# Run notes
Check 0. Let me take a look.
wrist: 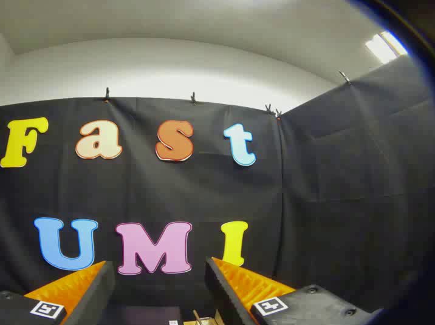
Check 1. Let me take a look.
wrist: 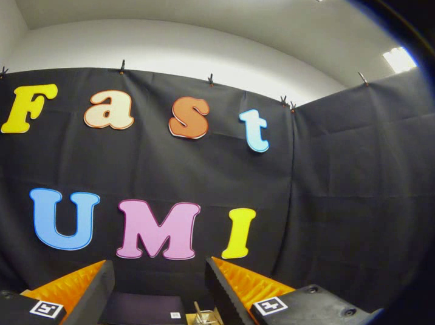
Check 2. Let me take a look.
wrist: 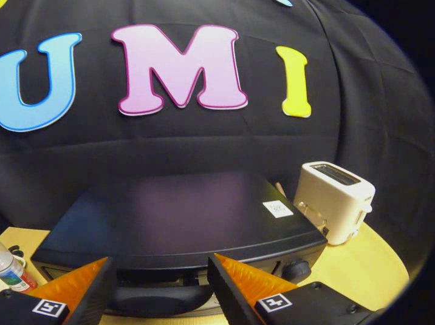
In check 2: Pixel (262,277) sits 0.10 meters from the camera.
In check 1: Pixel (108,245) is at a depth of 0.64 meters.
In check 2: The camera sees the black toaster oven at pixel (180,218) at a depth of 0.23 meters.
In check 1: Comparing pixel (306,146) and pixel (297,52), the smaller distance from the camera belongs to pixel (306,146).
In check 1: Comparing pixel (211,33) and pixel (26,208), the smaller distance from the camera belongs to pixel (26,208).
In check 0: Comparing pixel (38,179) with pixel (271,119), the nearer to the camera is pixel (38,179).
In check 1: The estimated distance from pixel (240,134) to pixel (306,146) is 0.45 meters.
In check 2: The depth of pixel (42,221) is 0.42 meters.
